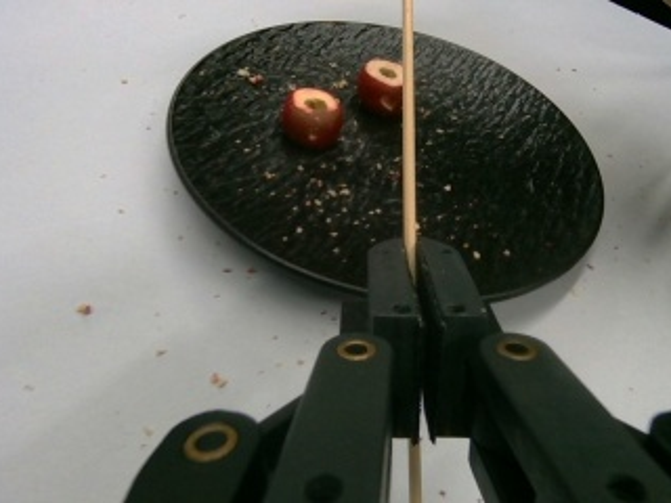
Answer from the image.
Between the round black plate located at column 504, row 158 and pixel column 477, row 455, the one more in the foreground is pixel column 477, row 455.
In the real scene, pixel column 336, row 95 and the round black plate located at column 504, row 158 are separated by 10 cm, point to point.
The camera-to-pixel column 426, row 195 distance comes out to 21 cm.
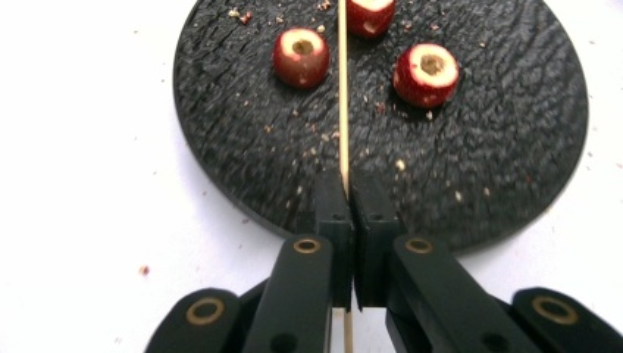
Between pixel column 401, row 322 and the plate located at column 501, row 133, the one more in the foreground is pixel column 401, row 322.
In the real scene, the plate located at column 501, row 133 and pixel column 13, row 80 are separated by 27 cm, point to point.
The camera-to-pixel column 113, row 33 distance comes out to 19 cm.
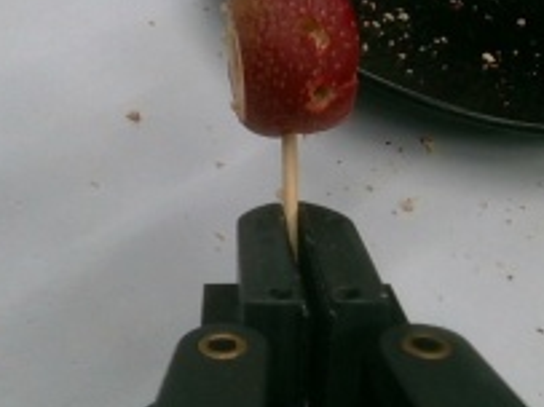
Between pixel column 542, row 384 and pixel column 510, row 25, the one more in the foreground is pixel column 542, row 384.
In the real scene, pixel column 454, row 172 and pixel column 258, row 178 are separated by 7 cm, point to point.
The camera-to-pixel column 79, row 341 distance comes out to 14 cm.
